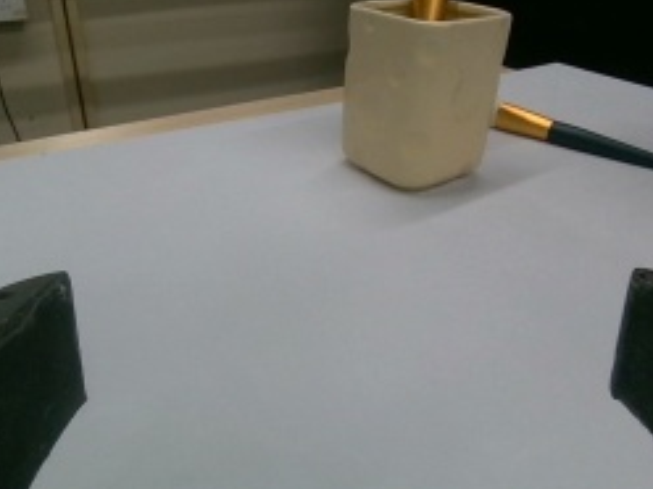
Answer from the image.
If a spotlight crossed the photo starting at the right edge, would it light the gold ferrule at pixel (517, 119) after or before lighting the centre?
before
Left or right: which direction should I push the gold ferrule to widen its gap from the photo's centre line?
right
